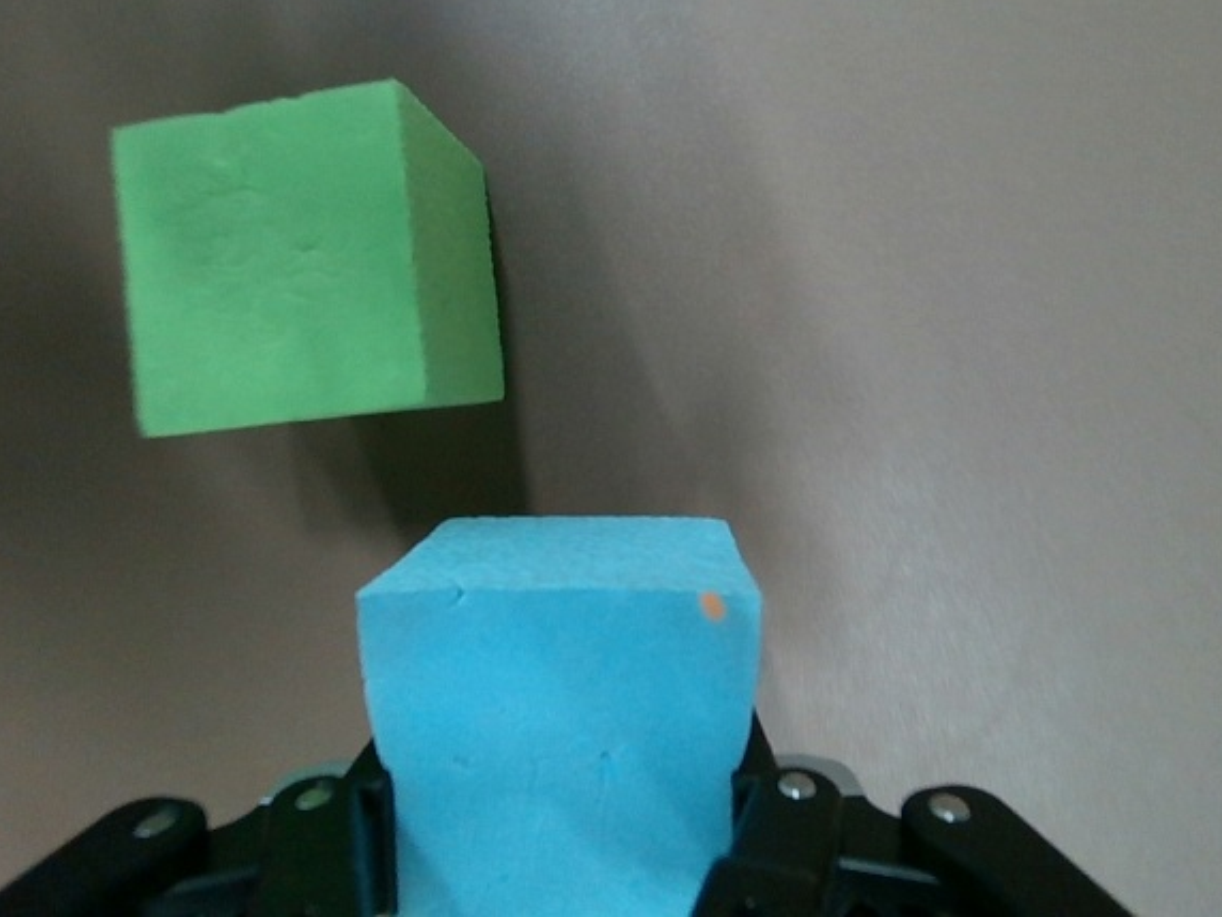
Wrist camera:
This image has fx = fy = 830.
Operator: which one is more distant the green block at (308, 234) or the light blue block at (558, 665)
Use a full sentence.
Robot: As for the green block at (308, 234) and the light blue block at (558, 665), the farther away is the green block.
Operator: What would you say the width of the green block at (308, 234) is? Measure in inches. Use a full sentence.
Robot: Width-wise, the green block at (308, 234) comes in at 3.0 inches.
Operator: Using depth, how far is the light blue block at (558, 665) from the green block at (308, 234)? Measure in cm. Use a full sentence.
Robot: The straight-line distance between the light blue block at (558, 665) and the green block at (308, 234) is 9.3 centimeters.
